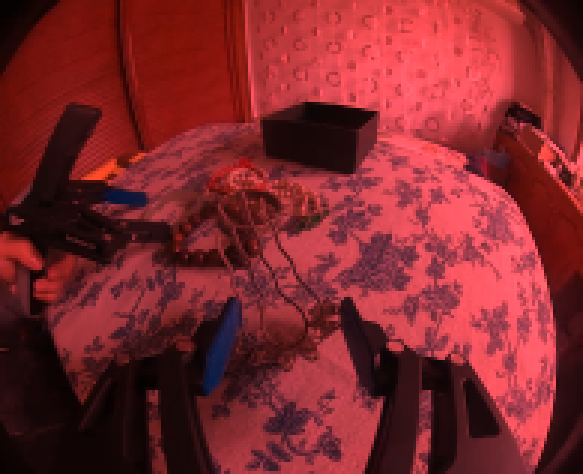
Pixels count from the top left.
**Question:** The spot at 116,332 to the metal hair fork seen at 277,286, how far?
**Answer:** About 13.4 centimetres.

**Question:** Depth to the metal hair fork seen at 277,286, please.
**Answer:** About 15.0 centimetres.

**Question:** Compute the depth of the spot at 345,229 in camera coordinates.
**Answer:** About 18.7 centimetres.

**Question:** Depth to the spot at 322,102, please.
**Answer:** About 182.2 centimetres.

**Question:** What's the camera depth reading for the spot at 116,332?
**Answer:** About 12.5 centimetres.

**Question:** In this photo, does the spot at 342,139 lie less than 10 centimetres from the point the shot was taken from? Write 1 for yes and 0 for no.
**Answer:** 0

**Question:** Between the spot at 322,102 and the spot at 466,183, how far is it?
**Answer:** About 204.0 centimetres.

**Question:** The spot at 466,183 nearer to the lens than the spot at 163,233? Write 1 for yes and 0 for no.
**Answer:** 0

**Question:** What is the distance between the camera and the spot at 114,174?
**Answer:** About 51.5 centimetres.

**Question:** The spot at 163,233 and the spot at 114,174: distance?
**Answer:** About 59.9 centimetres.

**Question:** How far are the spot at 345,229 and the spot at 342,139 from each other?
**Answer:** About 10.8 centimetres.

